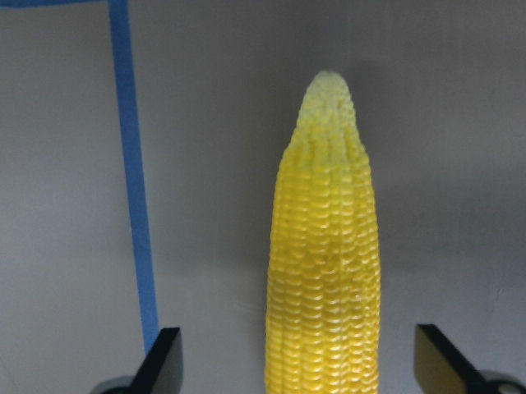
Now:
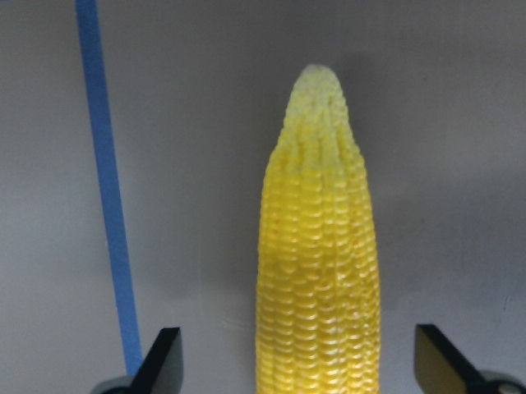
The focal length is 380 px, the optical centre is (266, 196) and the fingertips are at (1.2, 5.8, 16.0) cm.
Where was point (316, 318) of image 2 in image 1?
[321, 299]
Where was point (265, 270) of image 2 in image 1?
[277, 256]
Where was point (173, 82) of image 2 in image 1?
[196, 84]
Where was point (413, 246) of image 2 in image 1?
[413, 239]
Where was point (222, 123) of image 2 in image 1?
[239, 122]
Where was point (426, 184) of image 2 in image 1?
[425, 181]
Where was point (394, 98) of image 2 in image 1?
[398, 103]
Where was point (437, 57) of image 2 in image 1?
[439, 66]
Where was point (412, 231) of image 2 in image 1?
[411, 224]
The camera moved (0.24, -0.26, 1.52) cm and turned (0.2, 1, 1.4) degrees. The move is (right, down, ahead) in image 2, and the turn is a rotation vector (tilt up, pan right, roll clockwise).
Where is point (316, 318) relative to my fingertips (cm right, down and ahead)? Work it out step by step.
Match in image 1: (321, 299)
Lens distortion: small
Without the rotation = (321, 299) rotated by (-0.2, -1, -1.4) degrees = (317, 299)
Disparity in y = 299 - 318 = -19 px
Pixels from centre = 299 - 196 = 103 px
Depth = (focal length * move down - pixels from centre * move ahead) / disparity = (380 * (-0.26) - 103 * 1.52) / (-19) = (-98.8 - 156.56) / (-19) = -255.36 / (-19) = 13.4 cm
Right of the camera = (x - centre x) * depth / focal length = (316 - 266) * 13.4 / 380 = 1.8 cm
Down from the camera = (y - centre y) * depth / focal length = (318 - 196) * 13.4 / 380 = 4.3 cm
Offset = (right, down, depth) - fingertips = (1.8, 4.3, 13.4) - (1.2, 5.8, 16.0) = (0.6, -1.5, -2.6) cm
Would the fingertips close on that exact spot? maybe
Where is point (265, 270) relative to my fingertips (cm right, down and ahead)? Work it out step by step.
Match in image 1: (277, 256)
Lens distortion: small
Without the rotation = (277, 256) rotated by (-0.2, -1, -1.4) degrees = (272, 257)
Disparity in y = 257 - 270 = -13 px
Pixels from centre = 257 - 196 = 61 px
Depth = (focal length * move down - pixels from centre * move ahead) / disparity = (380 * (-0.26) - 61 * 1.52) / (-13) = (-98.8 - 92.72) / (-13) = -191.52 / (-13) = 14.7 cm
Right of the camera = (x - centre x) * depth / focal length = (265 - 266) * 14.7 / 380 = 0.0 cm
Down from the camera = (y - centre y) * depth / focal length = (270 - 196) * 14.7 / 380 = 2.9 cm
Offset = (right, down, depth) - fingertips = (0.0, 2.9, 14.7) - (1.2, 5.8, 16.0) = (-1.2, -2.9, -1.3) cm
Would the fingertips close on that exact spot? no
